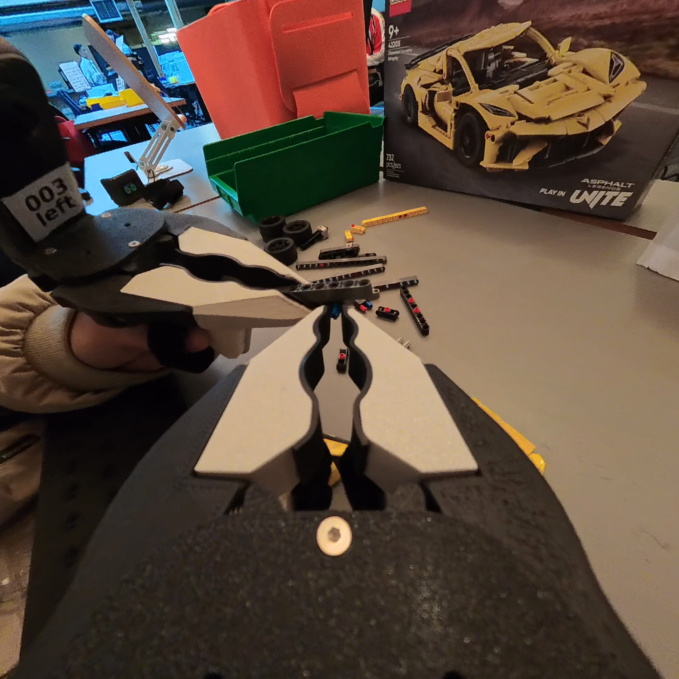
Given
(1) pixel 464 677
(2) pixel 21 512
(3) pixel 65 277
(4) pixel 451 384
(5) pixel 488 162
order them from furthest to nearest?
1. (5) pixel 488 162
2. (2) pixel 21 512
3. (3) pixel 65 277
4. (4) pixel 451 384
5. (1) pixel 464 677

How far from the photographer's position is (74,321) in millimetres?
203

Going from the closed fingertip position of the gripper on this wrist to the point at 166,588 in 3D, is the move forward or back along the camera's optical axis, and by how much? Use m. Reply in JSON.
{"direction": "back", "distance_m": 0.109}

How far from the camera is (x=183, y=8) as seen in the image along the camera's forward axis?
15.837 feet

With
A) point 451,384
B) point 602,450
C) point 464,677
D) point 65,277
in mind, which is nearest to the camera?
point 464,677

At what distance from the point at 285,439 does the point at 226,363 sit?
232 millimetres

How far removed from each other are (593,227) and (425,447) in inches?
17.25

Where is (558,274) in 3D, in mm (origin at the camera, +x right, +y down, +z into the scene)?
(231, -69, 300)

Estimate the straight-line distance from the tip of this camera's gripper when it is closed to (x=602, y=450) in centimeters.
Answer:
18.9

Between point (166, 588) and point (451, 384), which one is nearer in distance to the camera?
point (166, 588)

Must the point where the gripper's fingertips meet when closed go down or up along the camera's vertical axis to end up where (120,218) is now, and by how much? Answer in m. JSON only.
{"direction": "up", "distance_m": 0.061}

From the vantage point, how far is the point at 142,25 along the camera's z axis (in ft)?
14.45

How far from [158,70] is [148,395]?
6368 mm

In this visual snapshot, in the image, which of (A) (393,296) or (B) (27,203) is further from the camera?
(A) (393,296)

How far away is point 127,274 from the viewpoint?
0.16 metres

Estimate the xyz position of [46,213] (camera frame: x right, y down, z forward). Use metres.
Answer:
(-0.161, -0.069, 0.156)

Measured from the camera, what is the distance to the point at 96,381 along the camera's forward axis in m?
0.21

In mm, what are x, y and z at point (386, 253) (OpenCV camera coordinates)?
(62, -115, 380)

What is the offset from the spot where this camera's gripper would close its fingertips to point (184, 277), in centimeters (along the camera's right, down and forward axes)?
(-8.3, -1.9, 0.2)

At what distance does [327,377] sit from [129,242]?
166 millimetres

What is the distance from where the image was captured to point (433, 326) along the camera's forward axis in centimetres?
27.5

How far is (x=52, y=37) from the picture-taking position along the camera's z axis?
3920 mm

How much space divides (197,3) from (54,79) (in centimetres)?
278.5

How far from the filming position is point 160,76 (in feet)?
13.94

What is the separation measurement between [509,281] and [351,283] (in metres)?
0.24

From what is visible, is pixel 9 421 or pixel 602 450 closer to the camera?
pixel 602 450

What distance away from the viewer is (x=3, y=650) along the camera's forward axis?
15.8 cm
